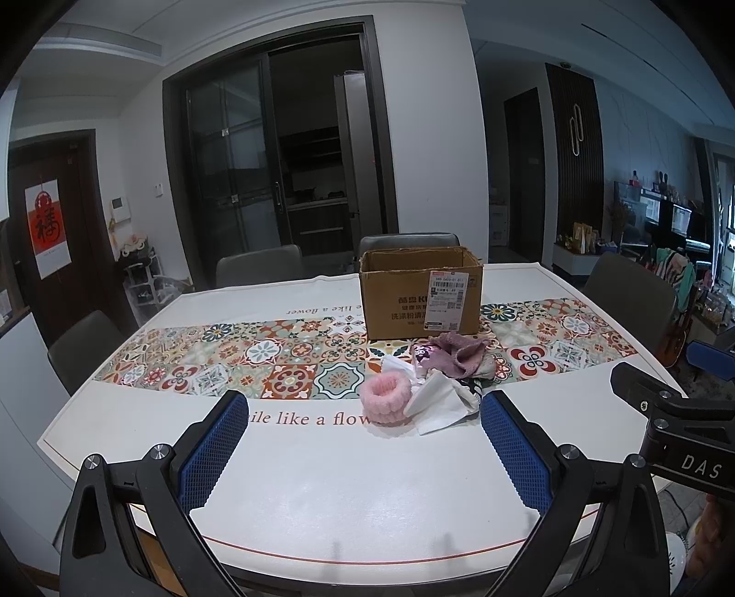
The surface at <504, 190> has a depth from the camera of 3.26 metres.
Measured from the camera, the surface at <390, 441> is 0.35 metres away.
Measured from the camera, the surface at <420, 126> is 1.35 metres away.
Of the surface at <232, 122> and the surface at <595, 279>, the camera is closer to the surface at <595, 279>.
